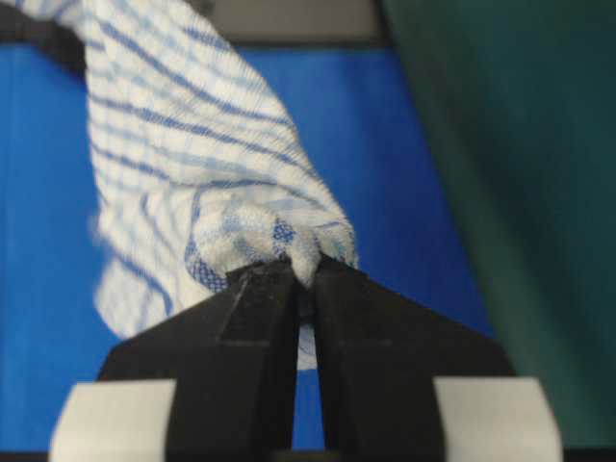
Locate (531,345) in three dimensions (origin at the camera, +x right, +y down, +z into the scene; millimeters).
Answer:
(199, 92, 548)

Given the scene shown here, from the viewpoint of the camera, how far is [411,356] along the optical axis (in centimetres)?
8.4

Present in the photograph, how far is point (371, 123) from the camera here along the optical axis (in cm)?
68.9

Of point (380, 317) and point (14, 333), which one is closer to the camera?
point (380, 317)

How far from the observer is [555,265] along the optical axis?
20.35 inches

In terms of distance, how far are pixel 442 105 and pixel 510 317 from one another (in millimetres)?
242

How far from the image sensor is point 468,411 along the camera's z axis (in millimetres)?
78

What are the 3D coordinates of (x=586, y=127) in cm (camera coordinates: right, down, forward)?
(21.4, -8.6, 47.5)

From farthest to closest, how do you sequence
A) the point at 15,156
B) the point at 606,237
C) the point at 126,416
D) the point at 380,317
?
the point at 15,156 → the point at 606,237 → the point at 380,317 → the point at 126,416

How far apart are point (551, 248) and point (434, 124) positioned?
221 millimetres

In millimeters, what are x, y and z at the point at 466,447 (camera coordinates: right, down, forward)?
(20, 26, 78)

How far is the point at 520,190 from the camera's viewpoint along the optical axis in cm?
55.9

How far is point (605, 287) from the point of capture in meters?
0.46

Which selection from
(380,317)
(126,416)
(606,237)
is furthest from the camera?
(606,237)

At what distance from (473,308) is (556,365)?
95 millimetres

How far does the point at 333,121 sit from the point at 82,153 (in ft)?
0.86

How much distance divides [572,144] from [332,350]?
454 mm

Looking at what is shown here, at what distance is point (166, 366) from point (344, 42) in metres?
0.72

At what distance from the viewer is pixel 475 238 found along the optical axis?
24.37 inches

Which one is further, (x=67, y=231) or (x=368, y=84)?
(x=368, y=84)

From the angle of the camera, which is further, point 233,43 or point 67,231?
point 233,43

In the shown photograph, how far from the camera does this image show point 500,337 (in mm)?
578

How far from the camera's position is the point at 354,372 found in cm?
8.4
